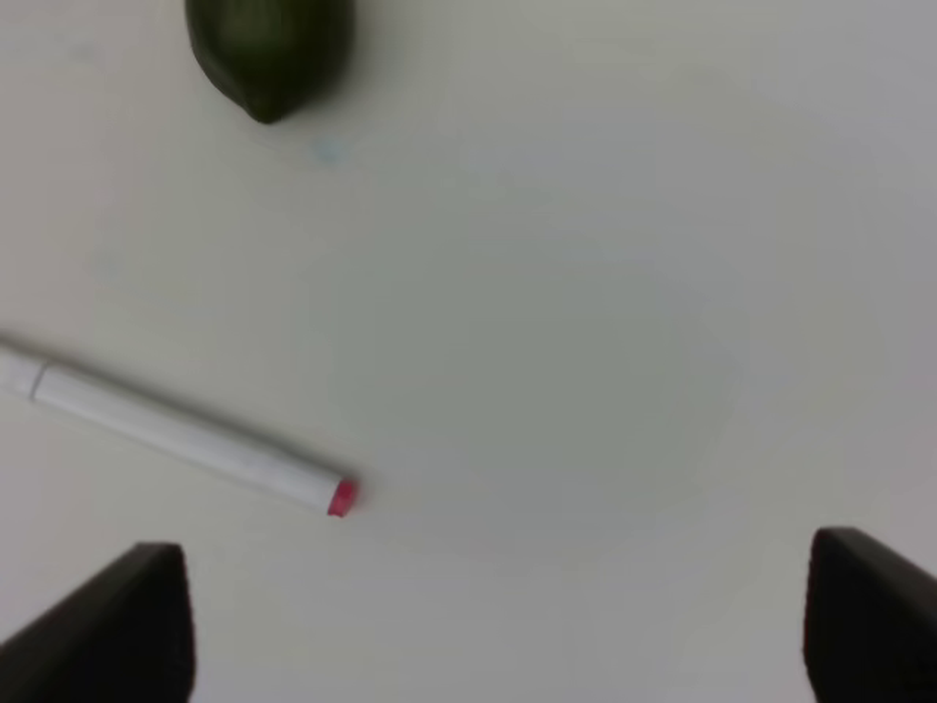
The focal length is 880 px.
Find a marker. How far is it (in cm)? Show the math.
Pixel: (176, 431)
Endpoints: (166, 452), (181, 412)
Apparent size = √((181 - 166)² + (452 - 412)²) = 43 px
Real size ≈ 1.4 cm
Distance = focal length × real size / apparent size = 880 × 1.4 / 43 = 28.7 cm
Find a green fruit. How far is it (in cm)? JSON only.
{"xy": [271, 44], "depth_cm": 26.9}
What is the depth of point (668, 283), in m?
0.304
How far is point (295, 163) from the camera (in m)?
0.314
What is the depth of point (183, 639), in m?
0.118
